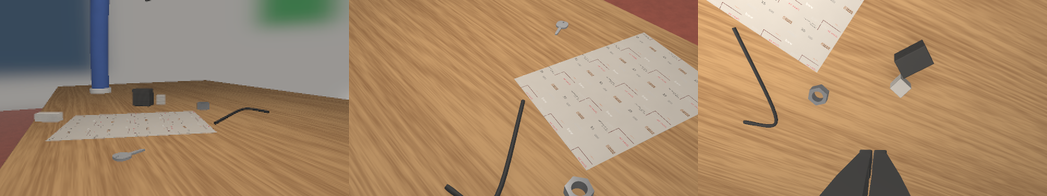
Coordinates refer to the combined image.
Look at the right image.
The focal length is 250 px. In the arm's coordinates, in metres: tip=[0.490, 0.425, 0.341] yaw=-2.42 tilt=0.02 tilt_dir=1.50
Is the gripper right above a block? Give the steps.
Block: at (913, 59)
Where the gripper would land: (886, 50)
Offset right in the picture ≈ 0.042 m
Offset up in the picture ≈ -0.001 m
Picture right, in the arm's axes = (cos(yaw), sin(yaw)) = (cos(-2.42), sin(-2.42)) = (-0.751, -0.661)
Picture up, in the arm's axes = (-sin(yaw), cos(yaw)) = (0.661, -0.751)
Move = offset right × picture right + offset up × picture up = 0.042 × (-0.751, -0.661) + (-0.001) × (0.661, -0.751) = (-0.032, -0.027) m
Goal = tip + move = (0.490, 0.425) + (-0.032, -0.027) = (0.458, 0.398) m
Distance to move = √((-0.032)² + (-0.027)²) = 0.042 m
Lined up (within 0.02 m)? 0.042 ≥ 0.02, so no
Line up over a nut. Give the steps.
Nut: at (816, 98)
Where the gripper would land: (886, 50)
Offset right in the picture ≈ -0.130 m
Offset up in the picture ≈ -0.091 m
Picture right, in the arm's axes = (cos(yaw), sin(yaw)) = (cos(-2.42), sin(-2.42)) = (-0.751, -0.661)
Picture up, in the arm's axes = (-sin(yaw), cos(yaw)) = (0.661, -0.751)
Move = offset right × picture right + offset up × picture up = -0.130 × (-0.751, -0.661) + (-0.091) × (0.661, -0.751) = (0.037, 0.154) m
Goal = tip + move = (0.490, 0.425) + (0.037, 0.154) = (0.527, 0.579) m
Distance to move = √(0.037² + 0.154²) = 0.158 m
Lined up already (within 0.02 m)? 0.158 ≥ 0.02, so no
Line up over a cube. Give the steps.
Cube: at (900, 86)
Where the gripper would land: (886, 50)
Offset right in the picture ≈ 0.025 m
Offset up in the picture ≈ -0.055 m
Picture right, in the arm's axes = (cos(yaw), sin(yaw)) = (cos(-2.42), sin(-2.42)) = (-0.751, -0.661)
Picture up, in the arm's axes = (-sin(yaw), cos(yaw)) = (0.661, -0.751)
Move = offset right × picture right + offset up × picture up = 0.025 × (-0.751, -0.661) + (-0.055) × (0.661, -0.751) = (-0.055, 0.025) m
Goal = tip + move = (0.490, 0.425) + (-0.055, 0.025) = (0.435, 0.450) m
Distance to move = √((-0.055)² + 0.025²) = 0.060 m
Lined up already (within 0.02 m)? 0.060 ≥ 0.02, so no
